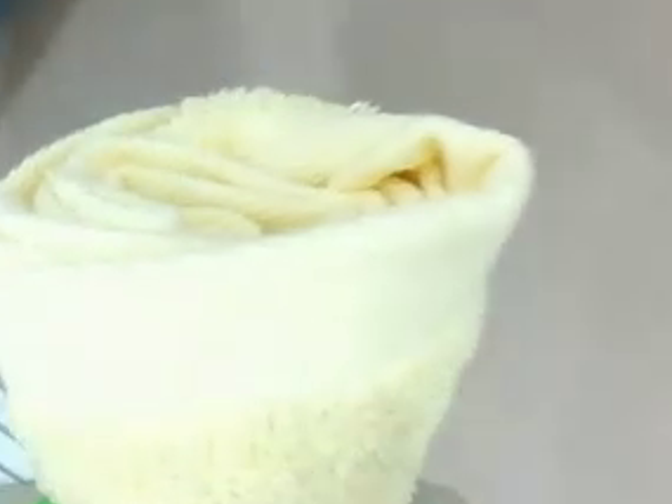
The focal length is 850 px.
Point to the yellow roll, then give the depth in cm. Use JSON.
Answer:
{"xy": [236, 328], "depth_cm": 8.9}

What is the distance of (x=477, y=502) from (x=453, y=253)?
0.264m

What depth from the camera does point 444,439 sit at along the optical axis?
325 mm

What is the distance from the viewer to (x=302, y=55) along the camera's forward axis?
0.266 metres

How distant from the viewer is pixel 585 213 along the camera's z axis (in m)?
0.287

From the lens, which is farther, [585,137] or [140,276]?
[585,137]

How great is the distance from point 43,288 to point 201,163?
30mm

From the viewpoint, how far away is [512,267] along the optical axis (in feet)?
0.968

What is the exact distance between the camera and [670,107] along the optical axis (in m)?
0.271

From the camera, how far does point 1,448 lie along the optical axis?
19.80 inches

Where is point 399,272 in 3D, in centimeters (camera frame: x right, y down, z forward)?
(0.7, 0.2, 9.4)

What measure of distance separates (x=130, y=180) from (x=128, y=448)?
35mm

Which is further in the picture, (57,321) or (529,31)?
(529,31)

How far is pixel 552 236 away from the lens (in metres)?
0.290

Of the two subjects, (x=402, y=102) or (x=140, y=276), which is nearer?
(x=140, y=276)

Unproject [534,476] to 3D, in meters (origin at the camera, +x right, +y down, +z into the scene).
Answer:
(0.081, 0.090, 0.333)

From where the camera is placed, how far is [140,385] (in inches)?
3.61
